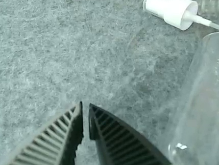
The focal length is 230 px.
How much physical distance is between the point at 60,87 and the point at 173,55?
9.7 cm

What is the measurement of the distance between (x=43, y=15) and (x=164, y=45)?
0.121m

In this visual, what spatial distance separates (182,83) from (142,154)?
0.334 ft

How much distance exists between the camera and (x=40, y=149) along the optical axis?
90 mm

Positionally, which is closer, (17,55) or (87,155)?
(87,155)

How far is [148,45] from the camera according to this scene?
0.636ft

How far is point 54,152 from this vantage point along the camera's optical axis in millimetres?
89

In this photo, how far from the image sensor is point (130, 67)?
18.9 cm

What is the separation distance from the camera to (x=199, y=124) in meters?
0.162

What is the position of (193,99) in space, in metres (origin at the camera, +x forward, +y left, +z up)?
(0.169, -0.061, -0.012)

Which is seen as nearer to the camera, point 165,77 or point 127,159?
point 127,159

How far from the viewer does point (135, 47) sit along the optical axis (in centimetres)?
19.5

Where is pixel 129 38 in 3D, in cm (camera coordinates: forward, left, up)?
(19.9, -1.7, 3.8)

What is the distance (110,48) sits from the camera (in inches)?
7.82

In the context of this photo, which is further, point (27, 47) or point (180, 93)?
point (27, 47)

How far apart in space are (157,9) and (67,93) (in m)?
0.102

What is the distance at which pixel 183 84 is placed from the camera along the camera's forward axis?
176mm
